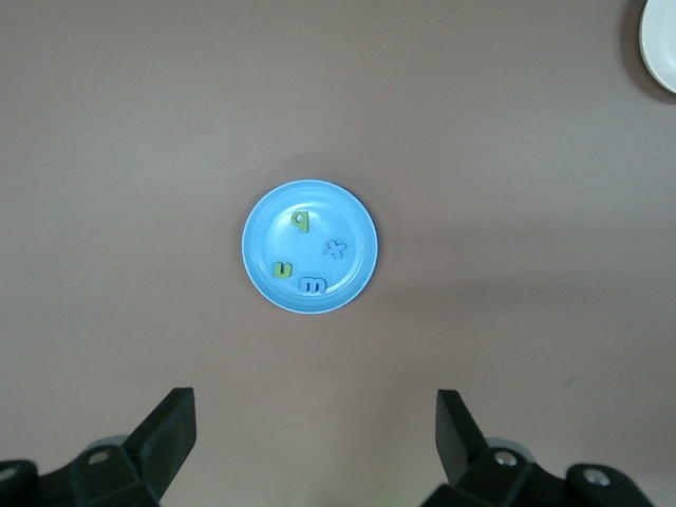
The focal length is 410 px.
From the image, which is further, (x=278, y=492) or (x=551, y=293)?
(x=278, y=492)

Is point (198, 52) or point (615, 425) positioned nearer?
point (198, 52)

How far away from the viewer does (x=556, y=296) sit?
2.104 ft

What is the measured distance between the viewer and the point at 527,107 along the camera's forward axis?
0.597 metres

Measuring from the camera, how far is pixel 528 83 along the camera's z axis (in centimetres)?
59.2

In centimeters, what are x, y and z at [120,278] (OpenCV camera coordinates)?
(-34.4, 3.2, 63.6)

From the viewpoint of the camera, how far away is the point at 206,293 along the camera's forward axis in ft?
2.098

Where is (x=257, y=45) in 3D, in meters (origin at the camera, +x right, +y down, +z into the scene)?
(-0.121, -0.304, 0.583)

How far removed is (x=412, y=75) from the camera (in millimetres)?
590

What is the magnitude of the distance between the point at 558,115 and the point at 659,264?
0.285 meters

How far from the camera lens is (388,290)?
2.096ft

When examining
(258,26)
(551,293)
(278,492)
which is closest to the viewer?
(258,26)

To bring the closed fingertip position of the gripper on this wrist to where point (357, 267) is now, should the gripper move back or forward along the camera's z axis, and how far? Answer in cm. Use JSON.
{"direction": "forward", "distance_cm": 45.9}

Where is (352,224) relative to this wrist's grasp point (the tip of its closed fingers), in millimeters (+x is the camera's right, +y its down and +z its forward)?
(27, -113, 452)

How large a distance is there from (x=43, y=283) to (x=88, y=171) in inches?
7.60

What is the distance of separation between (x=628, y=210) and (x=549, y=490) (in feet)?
2.178

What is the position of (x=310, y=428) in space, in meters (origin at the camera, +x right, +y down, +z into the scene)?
(-0.052, 0.282, 0.676)

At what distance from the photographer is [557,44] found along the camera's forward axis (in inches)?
23.01

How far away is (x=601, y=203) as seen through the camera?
61.9cm

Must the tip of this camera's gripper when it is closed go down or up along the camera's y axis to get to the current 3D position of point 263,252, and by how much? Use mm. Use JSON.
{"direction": "up", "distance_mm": 70}

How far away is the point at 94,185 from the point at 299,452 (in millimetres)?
535

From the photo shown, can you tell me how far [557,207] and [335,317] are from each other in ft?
1.245

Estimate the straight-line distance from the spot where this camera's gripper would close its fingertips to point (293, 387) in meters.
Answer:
0.526

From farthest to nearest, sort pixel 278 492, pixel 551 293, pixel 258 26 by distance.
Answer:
pixel 278 492 > pixel 551 293 > pixel 258 26

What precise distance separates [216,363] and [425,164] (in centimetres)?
45.3

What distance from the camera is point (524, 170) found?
0.611m

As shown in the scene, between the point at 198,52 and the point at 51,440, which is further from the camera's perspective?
the point at 51,440
